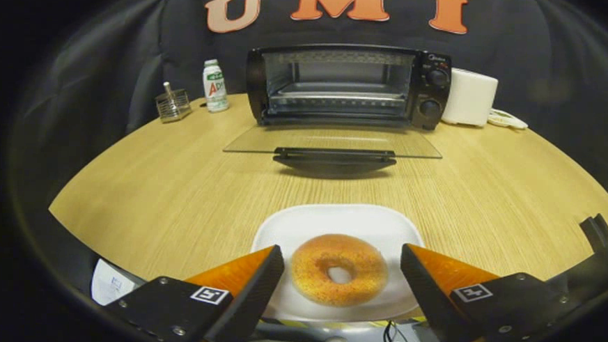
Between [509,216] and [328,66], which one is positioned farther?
[328,66]

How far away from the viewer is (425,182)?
0.26 metres

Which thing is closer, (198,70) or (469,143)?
(469,143)

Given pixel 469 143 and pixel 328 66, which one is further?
pixel 328 66

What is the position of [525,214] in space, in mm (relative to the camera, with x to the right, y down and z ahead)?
(284, 68, 185)

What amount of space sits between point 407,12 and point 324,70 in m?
0.52

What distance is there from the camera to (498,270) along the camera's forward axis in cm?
14.2

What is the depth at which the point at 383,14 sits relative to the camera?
62.4 cm

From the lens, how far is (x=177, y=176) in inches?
13.10

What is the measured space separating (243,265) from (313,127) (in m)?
0.33

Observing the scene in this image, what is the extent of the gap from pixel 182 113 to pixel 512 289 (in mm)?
763

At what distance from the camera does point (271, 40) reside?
79.9 cm

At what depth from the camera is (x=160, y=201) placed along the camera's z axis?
0.941 feet

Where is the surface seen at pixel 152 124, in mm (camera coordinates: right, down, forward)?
(-514, -173, 621)

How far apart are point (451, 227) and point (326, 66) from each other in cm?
49.0

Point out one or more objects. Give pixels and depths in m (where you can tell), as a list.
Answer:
- table [169, 191]: 0.305 m
- white plate [308, 226]: 0.225 m
- donut [340, 268]
- oven [346, 86]: 0.490 m
- bottle [214, 86]: 0.558 m
- wire holder [172, 104]

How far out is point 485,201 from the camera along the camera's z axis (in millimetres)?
220

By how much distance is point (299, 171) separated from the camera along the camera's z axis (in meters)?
0.31
